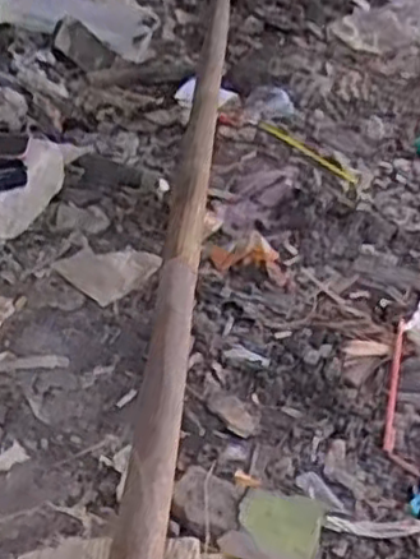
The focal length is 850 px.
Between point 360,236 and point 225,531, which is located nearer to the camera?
point 225,531

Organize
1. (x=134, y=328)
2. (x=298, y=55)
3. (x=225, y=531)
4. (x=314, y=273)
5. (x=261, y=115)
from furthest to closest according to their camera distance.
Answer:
1. (x=298, y=55)
2. (x=261, y=115)
3. (x=314, y=273)
4. (x=134, y=328)
5. (x=225, y=531)

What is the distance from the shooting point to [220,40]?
1564 millimetres

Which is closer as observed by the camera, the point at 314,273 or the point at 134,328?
the point at 134,328

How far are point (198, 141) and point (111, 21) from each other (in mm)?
637

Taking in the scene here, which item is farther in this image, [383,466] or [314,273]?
[314,273]

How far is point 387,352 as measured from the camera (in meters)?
1.107

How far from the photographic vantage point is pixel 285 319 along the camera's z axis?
1.145m

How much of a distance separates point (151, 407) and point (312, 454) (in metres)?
0.236

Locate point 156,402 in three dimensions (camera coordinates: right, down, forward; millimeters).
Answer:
(-52, 120, 820)

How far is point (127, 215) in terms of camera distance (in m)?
1.289

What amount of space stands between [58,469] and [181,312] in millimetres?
224

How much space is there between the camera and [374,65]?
176.9 centimetres

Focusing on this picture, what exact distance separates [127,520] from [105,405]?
0.262 meters

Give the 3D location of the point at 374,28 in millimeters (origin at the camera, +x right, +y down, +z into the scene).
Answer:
(342, -520, 1861)

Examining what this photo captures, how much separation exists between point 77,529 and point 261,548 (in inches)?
7.46

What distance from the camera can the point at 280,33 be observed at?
73.05 inches

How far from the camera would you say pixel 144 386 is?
0.977m

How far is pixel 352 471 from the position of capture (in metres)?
0.949

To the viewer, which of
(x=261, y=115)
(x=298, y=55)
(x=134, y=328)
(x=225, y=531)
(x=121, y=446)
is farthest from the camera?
(x=298, y=55)

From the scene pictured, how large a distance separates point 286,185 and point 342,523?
0.628 meters

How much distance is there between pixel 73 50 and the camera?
166.3cm

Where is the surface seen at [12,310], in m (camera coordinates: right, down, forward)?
(-0.262, 0.042, 1.113)
